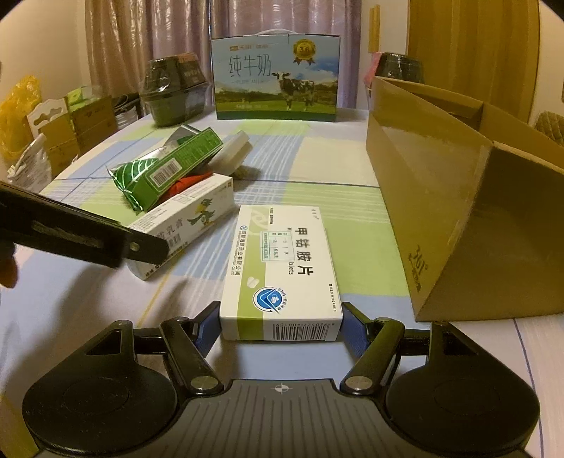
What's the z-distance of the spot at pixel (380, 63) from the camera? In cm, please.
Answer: 40.9 cm
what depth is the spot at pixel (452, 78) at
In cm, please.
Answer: 51.0 cm
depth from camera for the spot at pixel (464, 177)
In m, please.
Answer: 0.106 m
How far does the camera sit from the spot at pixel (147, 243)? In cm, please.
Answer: 14.8 cm
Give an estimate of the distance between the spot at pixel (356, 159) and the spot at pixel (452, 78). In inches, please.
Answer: 20.2 in
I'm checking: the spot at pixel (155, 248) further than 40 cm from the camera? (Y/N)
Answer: N
